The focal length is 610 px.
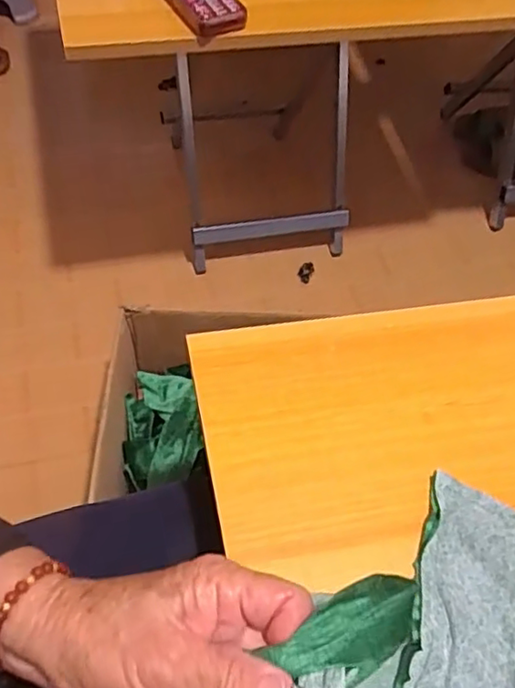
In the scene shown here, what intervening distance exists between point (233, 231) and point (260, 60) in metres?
0.370

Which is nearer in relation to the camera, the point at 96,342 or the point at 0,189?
the point at 96,342

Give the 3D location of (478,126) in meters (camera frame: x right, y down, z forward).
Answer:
(0.504, -0.491, 1.465)

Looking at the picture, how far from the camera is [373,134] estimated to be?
163.3 centimetres

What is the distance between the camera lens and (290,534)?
0.364 m

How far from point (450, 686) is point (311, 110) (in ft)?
3.742

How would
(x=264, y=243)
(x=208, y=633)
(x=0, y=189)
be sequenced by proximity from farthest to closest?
1. (x=0, y=189)
2. (x=264, y=243)
3. (x=208, y=633)

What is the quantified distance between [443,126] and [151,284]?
0.817 meters

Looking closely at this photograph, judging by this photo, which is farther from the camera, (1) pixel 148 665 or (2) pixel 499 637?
(2) pixel 499 637

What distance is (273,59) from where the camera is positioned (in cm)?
126.2

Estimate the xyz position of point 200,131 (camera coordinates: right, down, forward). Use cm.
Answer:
(-12.2, -44.7, 134.7)

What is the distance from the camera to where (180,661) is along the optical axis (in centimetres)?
24.4

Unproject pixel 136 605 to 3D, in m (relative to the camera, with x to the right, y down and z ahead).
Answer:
(-0.053, 0.114, 0.256)

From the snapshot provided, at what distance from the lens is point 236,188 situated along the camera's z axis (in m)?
1.441

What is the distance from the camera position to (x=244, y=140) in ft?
4.517

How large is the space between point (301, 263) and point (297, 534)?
2.870 feet

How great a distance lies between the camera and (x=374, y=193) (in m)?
1.684

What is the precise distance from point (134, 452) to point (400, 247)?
71.2 centimetres

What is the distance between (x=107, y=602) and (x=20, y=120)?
4.908ft

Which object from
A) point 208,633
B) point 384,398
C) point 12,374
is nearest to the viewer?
point 208,633

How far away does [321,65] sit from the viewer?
1153 millimetres

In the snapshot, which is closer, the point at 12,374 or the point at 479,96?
the point at 12,374

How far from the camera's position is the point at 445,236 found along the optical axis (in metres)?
1.253
